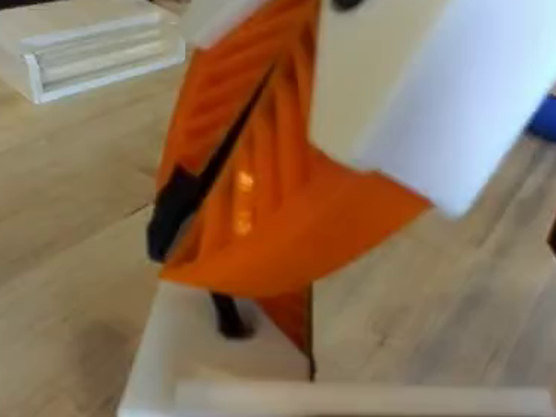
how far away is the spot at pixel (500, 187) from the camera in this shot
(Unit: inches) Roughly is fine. It's roughly 20 inches from the lens.
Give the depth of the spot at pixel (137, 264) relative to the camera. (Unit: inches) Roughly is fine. Around 15 inches.
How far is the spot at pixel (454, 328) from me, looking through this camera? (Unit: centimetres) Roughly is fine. It's 37 centimetres away.
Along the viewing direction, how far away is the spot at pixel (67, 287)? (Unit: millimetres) The depth is 369 millimetres.
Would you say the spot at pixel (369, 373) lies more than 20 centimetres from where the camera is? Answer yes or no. Yes.
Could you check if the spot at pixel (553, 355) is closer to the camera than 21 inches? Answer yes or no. Yes.
